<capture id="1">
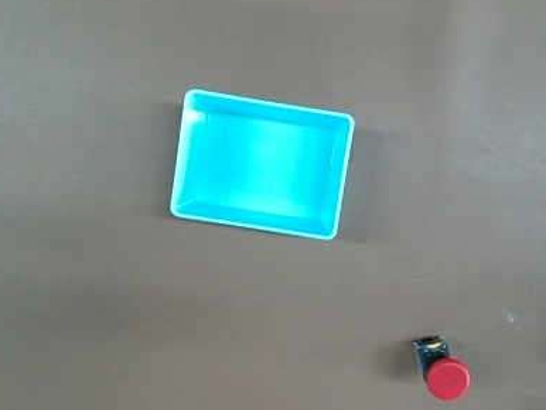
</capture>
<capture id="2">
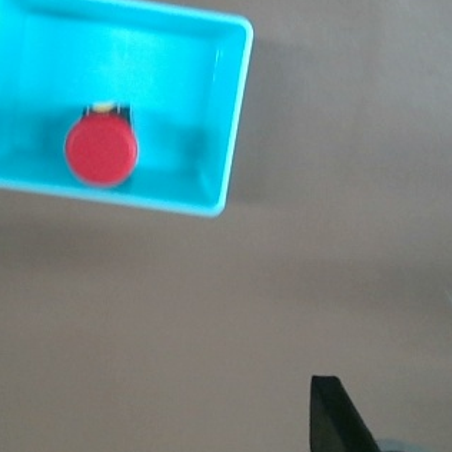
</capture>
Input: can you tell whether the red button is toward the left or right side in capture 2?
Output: left
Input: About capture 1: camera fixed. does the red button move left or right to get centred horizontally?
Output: left
